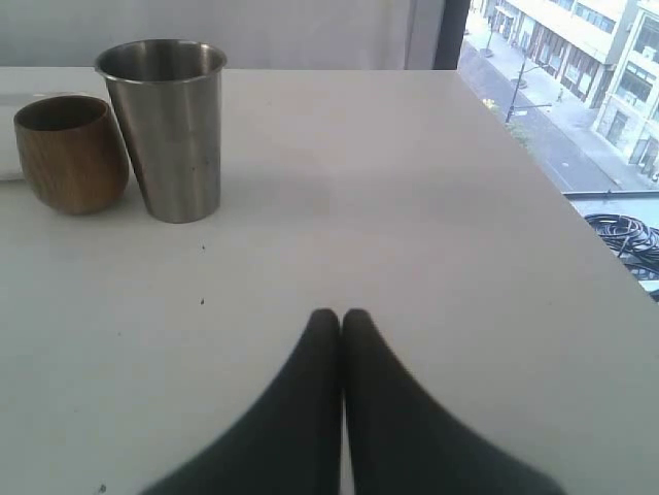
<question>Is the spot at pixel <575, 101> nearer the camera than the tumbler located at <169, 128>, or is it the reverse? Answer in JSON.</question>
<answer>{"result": "tumbler located at <169, 128>"}</answer>
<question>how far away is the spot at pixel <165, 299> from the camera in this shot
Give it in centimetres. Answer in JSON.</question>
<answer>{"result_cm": 34.6}</answer>
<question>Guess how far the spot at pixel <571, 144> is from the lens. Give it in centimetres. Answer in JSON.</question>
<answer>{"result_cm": 202.8}</answer>
